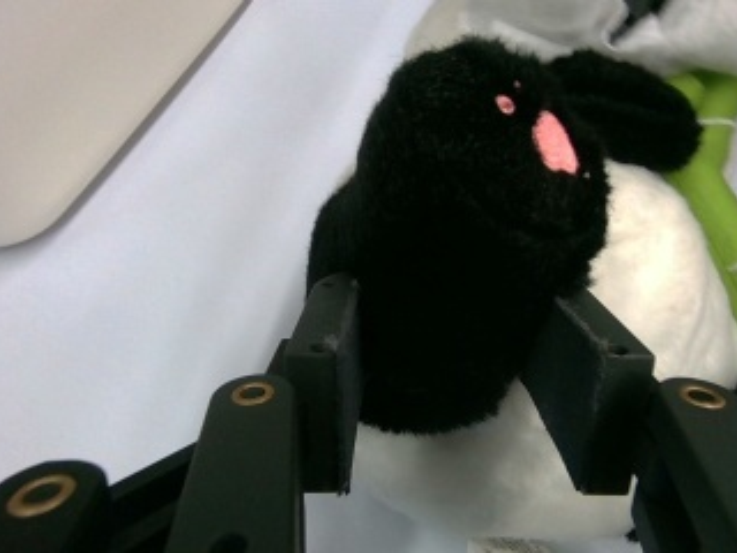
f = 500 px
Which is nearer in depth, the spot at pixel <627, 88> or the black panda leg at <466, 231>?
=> the black panda leg at <466, 231>
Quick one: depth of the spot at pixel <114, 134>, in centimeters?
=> 25.2 centimeters
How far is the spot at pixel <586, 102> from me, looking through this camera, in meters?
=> 0.128 meters
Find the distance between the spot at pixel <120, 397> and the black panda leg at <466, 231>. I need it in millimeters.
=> 182 millimeters
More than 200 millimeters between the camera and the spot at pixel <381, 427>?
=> no
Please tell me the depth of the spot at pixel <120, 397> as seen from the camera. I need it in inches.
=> 8.2 inches
